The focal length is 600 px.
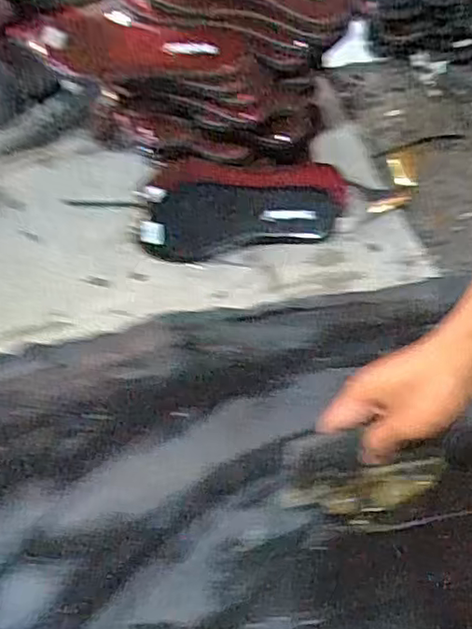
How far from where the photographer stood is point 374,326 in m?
0.642

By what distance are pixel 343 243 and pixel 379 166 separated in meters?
0.160

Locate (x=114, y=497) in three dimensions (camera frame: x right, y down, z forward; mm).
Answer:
(-108, 172, 570)

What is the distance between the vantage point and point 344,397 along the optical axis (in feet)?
1.466

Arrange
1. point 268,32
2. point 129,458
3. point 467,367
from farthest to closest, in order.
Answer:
point 268,32 → point 129,458 → point 467,367

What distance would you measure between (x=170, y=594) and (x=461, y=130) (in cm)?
71.6

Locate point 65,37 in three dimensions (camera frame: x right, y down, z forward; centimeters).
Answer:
(-17.8, -30.3, 78.2)

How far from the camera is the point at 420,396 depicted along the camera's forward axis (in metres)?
0.399

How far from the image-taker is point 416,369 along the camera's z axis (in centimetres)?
40.6

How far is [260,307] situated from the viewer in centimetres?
68.6

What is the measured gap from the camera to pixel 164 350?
0.660 metres

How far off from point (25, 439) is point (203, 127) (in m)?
0.407

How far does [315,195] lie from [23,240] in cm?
37.0

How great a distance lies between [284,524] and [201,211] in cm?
40.6

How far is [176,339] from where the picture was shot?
0.666 m

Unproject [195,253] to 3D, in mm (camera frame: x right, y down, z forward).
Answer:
(-40, -67, 766)

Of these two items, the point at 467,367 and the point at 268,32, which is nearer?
the point at 467,367

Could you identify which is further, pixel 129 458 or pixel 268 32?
pixel 268 32

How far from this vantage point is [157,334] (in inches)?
26.56

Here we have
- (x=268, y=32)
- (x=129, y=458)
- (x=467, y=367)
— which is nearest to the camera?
(x=467, y=367)

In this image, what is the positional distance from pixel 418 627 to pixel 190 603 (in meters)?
0.190

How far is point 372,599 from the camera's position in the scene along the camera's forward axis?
0.464 m
